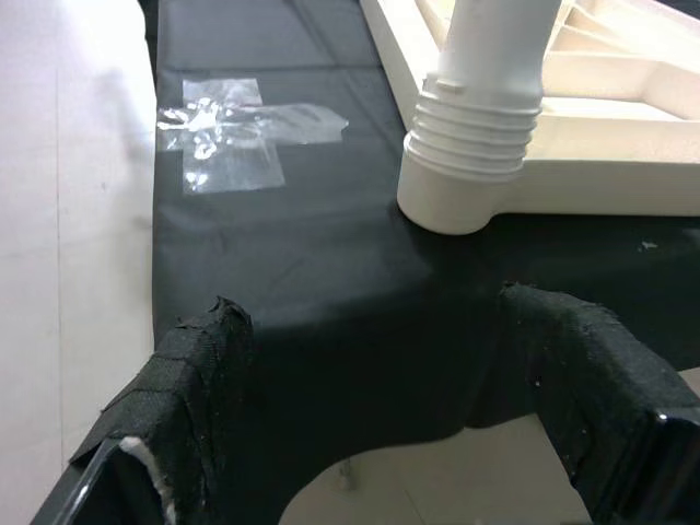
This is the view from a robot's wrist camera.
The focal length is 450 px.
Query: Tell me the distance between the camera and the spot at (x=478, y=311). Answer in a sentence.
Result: From the look of it, the spot at (x=478, y=311) is 20.8 centimeters from the camera.
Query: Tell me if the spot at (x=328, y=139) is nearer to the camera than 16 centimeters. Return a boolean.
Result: false
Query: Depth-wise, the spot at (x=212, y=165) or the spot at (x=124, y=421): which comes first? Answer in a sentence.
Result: Measured from the camera, the closer of the spot at (x=212, y=165) and the spot at (x=124, y=421) is the spot at (x=124, y=421).
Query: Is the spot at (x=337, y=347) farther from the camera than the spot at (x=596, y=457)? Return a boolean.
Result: true
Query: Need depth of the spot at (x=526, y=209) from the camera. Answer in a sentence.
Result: From the lens, the spot at (x=526, y=209) is about 24.1 centimeters away.
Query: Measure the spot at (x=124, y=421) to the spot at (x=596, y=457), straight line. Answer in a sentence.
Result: As the crow flies, the spot at (x=124, y=421) to the spot at (x=596, y=457) is 7.1 centimeters.
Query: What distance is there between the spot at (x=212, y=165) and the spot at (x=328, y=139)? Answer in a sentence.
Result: In the real scene, the spot at (x=212, y=165) and the spot at (x=328, y=139) are separated by 7.3 centimeters, point to point.
